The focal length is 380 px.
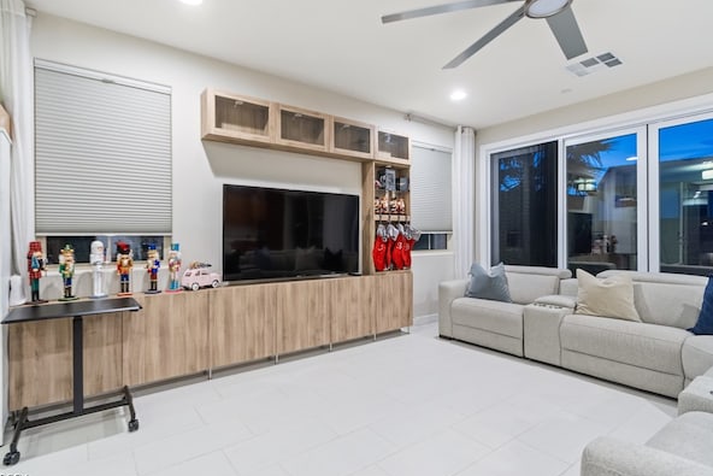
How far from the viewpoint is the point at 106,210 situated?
295 cm

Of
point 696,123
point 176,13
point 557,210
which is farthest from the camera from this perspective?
point 557,210

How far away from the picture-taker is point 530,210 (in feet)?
17.9

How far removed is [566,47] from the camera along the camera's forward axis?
2816 mm

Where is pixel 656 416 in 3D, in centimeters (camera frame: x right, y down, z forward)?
(204, 121, 264)

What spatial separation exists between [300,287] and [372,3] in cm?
247

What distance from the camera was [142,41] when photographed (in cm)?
313

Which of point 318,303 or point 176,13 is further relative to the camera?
point 318,303

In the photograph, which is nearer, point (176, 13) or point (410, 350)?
point (176, 13)

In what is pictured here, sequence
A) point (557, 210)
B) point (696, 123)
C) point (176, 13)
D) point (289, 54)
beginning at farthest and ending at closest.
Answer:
point (557, 210)
point (696, 123)
point (289, 54)
point (176, 13)

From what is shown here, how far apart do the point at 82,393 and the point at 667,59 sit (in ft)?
18.1

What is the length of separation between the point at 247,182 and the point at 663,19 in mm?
3654

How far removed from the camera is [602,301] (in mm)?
3451

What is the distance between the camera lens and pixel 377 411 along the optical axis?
8.74ft

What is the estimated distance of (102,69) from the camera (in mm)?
2947

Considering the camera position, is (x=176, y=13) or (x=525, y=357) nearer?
(x=176, y=13)

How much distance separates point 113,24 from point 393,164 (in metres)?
3.01

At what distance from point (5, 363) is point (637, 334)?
4.48 meters

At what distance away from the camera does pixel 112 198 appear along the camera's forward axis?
2.98 m

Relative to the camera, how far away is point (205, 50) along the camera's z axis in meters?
3.32

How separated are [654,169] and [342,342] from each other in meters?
3.95

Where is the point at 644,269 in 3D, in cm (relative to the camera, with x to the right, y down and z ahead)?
(320, 35, 431)

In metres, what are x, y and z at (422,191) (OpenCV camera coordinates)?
(0.91, -0.65, 5.32)
